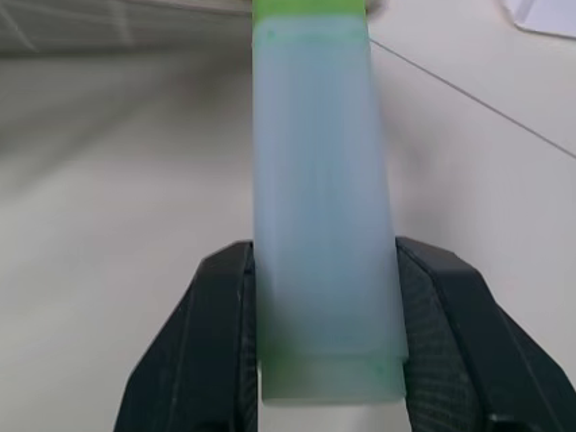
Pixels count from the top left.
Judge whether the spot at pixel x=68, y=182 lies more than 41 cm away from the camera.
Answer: no
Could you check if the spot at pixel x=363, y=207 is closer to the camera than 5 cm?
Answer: no
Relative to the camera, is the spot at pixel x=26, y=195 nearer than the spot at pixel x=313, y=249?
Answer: no
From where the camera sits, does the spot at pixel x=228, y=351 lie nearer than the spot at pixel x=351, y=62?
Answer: yes
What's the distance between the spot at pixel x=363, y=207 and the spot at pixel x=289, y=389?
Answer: I get 3.3 cm.
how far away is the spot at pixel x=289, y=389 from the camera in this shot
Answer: The spot at pixel x=289, y=389 sits about 8.0 cm away.
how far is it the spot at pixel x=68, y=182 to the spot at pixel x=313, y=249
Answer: The distance is about 13.6 cm.
